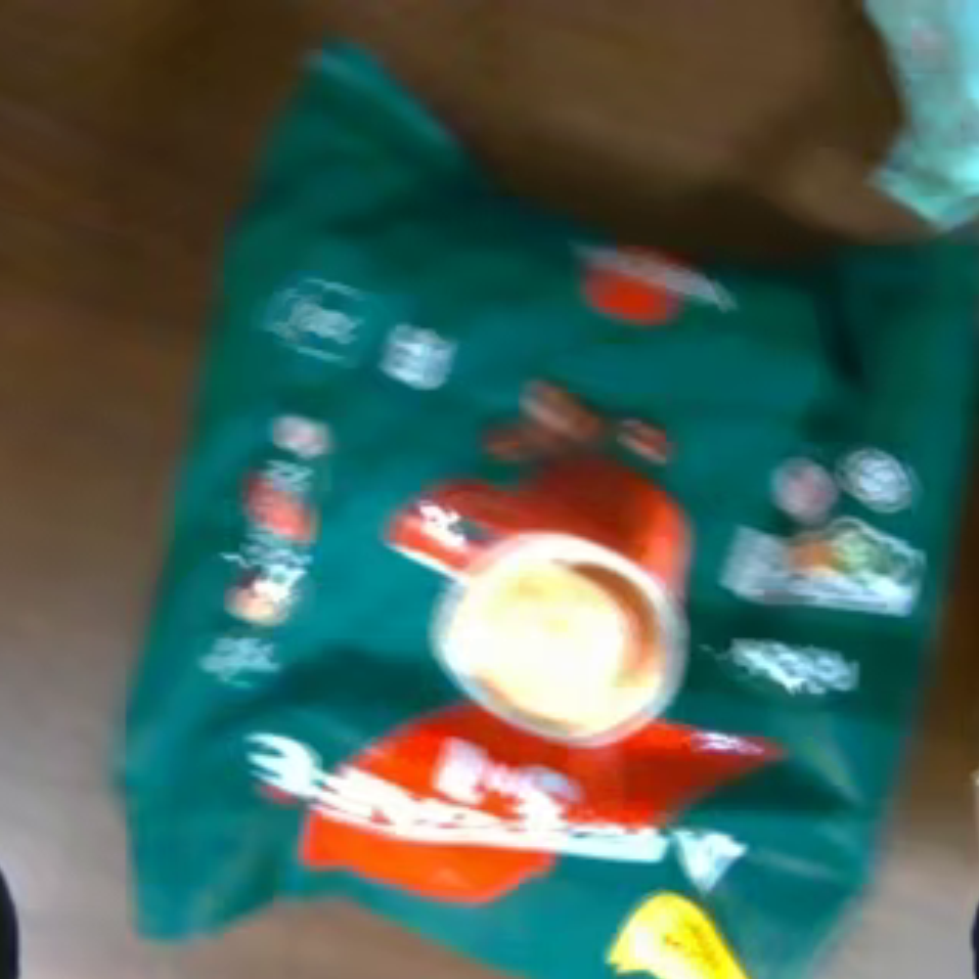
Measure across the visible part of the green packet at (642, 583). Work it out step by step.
Actual span ≈ 18.7 cm
Endpoints: (178, 476), (928, 649)
Span in the image = √((928 - 178)² + (649 - 476)²) = 770 px
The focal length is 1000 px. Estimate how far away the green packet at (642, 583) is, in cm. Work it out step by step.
Distance from the camera = focal length · actual span / span in the image = 1000 · 18.7 / 770 = 24.3 cm
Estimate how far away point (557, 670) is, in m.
0.244
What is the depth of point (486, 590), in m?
0.241
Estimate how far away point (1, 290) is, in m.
0.301
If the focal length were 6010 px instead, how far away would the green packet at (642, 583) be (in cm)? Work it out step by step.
Distance from the camera = focal length · actual span / span in the image = 6010 · 18.7 / 770 = 146.0 cm
